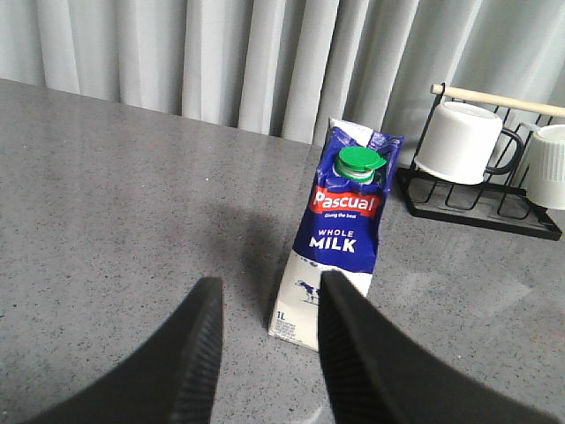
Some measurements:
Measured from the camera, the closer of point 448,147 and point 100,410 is point 100,410.
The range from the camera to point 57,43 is 74.8 centimeters.
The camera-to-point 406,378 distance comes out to 6.7 centimeters.
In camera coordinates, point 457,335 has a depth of 45.4 centimeters.
